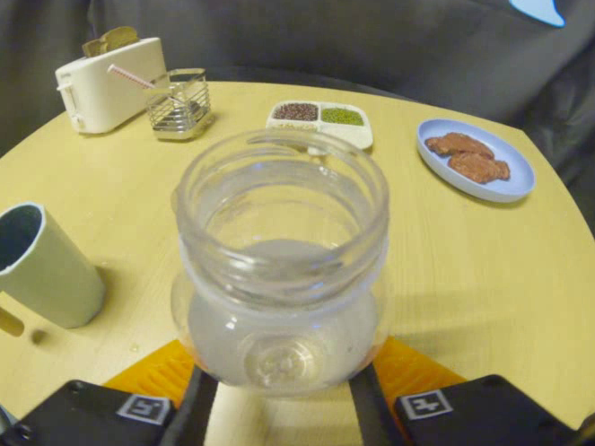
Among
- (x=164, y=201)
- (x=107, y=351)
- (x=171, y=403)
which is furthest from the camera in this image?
(x=164, y=201)

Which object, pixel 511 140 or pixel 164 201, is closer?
pixel 164 201

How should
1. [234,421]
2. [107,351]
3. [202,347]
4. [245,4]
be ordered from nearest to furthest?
[202,347]
[234,421]
[107,351]
[245,4]

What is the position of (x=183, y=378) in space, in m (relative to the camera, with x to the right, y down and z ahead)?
(-0.042, 0.068, 0.091)

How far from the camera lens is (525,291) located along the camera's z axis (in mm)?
222

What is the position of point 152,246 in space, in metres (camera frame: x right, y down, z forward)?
(-0.138, 0.026, 0.256)

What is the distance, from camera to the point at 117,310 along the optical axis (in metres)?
0.204

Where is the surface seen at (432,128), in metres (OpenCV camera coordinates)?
(0.203, -0.160, 0.389)

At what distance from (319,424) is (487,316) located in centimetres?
17.0

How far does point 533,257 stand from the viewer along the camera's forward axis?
250 mm

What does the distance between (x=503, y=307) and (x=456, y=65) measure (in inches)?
23.66

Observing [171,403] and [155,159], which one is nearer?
[171,403]

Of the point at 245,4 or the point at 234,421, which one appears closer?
the point at 234,421

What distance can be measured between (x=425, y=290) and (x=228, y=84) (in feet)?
1.951

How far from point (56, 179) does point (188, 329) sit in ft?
1.440

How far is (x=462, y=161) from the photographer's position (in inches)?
13.26

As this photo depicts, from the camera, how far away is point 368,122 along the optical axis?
394mm

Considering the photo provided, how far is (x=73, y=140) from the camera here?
43.5 centimetres

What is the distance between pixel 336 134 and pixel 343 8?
43.3 centimetres

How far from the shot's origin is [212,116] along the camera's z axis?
1.461ft

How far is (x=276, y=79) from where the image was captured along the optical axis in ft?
2.236

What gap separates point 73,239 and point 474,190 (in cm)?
46.1

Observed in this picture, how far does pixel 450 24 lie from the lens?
1.410ft
